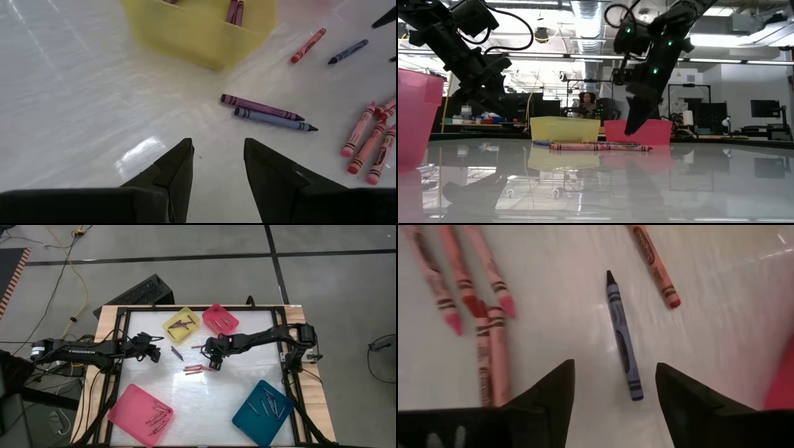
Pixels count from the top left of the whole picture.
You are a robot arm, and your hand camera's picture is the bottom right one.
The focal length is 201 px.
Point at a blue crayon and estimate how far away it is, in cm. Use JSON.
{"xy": [622, 337], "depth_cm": 15.5}
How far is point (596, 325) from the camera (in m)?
0.159
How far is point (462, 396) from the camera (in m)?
0.146
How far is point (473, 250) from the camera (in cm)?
15.5
